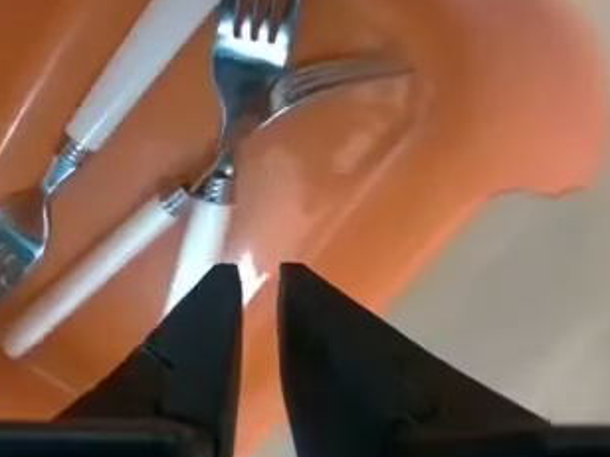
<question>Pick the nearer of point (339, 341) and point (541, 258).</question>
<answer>Point (339, 341)</answer>
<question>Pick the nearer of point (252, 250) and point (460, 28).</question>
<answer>Point (460, 28)</answer>
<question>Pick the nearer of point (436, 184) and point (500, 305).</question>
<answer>Point (436, 184)</answer>
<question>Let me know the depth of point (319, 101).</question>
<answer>About 20.4 cm</answer>
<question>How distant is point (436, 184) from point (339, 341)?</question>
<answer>About 11.4 cm</answer>
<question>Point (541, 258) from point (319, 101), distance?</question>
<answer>About 8.7 cm</answer>
